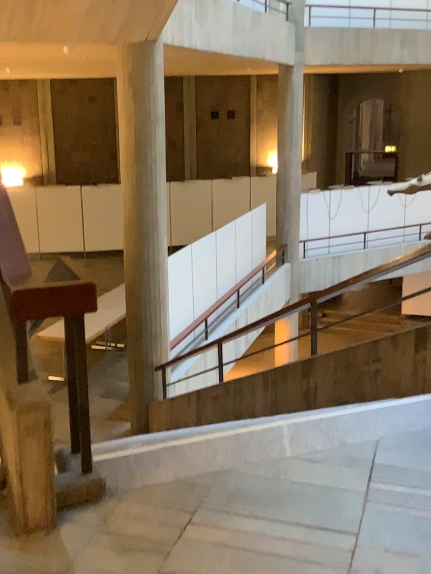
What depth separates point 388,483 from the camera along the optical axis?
3.08m

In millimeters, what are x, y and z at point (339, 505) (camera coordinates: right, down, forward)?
(477, 841, 2923)

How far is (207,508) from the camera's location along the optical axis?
2.91 metres

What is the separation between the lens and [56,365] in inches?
142

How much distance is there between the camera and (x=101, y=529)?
276 cm

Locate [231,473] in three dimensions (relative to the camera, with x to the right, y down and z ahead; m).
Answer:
(0.07, 0.79, 3.18)

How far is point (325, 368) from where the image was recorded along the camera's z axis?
4950mm

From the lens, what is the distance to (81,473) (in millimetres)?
2957

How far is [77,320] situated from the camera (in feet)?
8.96

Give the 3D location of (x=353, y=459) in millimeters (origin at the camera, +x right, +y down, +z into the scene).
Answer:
(599, 751, 3295)

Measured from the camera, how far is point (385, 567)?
2527mm

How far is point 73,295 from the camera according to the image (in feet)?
8.67
